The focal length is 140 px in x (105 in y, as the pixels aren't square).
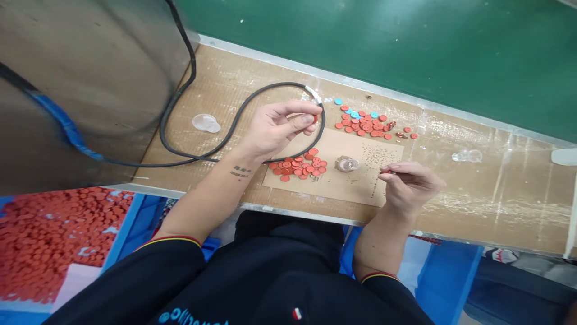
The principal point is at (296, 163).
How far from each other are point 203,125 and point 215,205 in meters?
0.186

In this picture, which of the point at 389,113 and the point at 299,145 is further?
the point at 389,113

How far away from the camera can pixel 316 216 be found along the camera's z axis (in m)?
0.303

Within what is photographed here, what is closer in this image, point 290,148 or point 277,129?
point 277,129

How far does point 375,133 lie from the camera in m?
0.324

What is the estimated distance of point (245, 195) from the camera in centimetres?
28.5

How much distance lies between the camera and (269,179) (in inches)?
11.37

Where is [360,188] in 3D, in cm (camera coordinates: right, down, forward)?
(14.1, 7.3, 31.2)

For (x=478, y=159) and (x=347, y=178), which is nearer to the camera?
(x=347, y=178)

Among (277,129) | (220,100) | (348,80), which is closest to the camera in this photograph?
(277,129)

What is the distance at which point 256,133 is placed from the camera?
173 millimetres

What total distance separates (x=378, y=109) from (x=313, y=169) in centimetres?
24.3

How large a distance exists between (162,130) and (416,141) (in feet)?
1.789

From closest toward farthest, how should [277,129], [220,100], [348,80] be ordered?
[277,129]
[220,100]
[348,80]

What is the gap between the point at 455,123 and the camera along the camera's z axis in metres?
0.363

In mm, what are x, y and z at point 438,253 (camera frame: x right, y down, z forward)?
(585, 494, 579)

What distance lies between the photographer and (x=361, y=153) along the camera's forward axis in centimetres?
31.7

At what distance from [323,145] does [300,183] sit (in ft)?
0.389

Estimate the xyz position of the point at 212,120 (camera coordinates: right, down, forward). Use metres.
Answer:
(-0.154, -0.104, 0.258)

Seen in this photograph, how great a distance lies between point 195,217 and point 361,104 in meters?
0.431

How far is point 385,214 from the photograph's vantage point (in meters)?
0.268

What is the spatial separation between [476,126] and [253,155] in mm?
578

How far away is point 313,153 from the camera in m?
0.297
